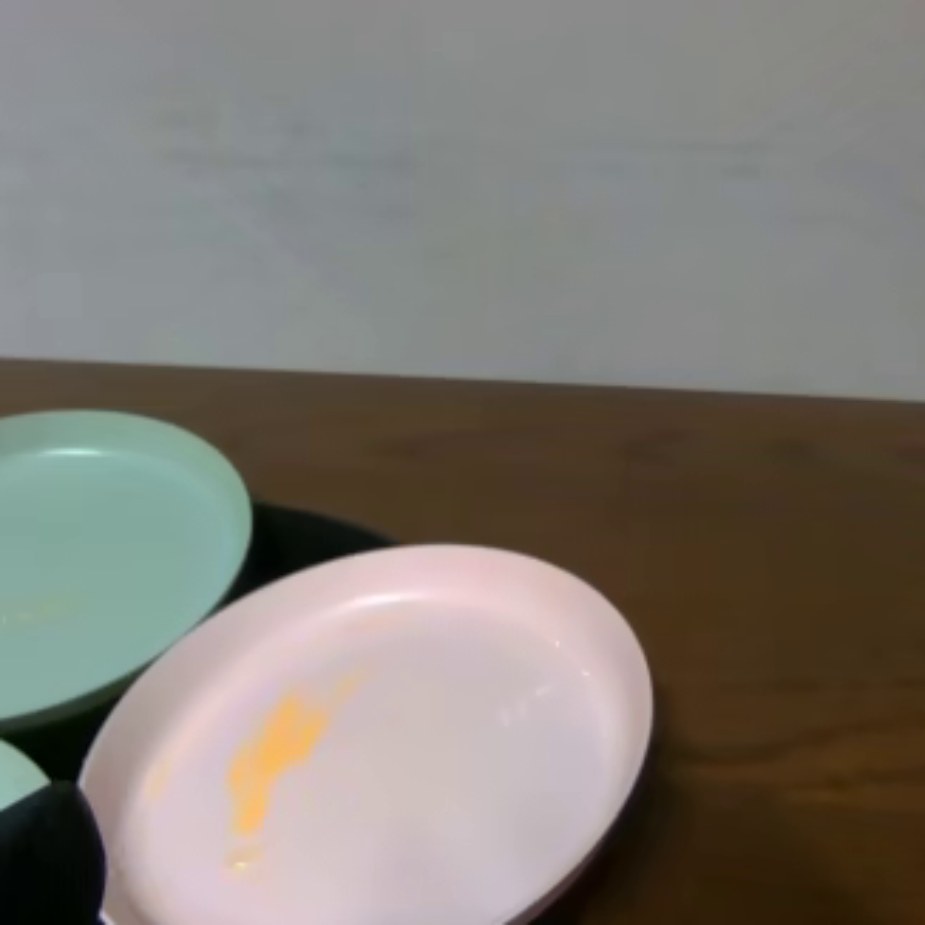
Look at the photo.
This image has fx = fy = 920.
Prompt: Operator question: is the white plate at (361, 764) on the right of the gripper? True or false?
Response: False

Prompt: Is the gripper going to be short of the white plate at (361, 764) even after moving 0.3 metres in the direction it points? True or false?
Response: False

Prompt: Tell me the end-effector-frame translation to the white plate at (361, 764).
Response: Left by 0.057 metres / down by 0.137 metres / forward by 0.175 metres

